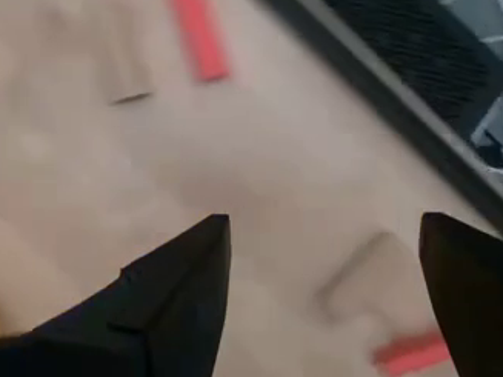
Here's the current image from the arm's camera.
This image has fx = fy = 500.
Input: If someone looks at a mirrored copy of this photo, which side, right or left, should they search for the tan block at [129, 71]?
Output: Right
Input: With x growing to the right, is centre_x minus the tan block at [129, 71]'s x greater than zero?
Output: Yes
Input: Would moving the gripper left in the camera's view bring it closer to the red block at [199, 26]?
Output: Yes
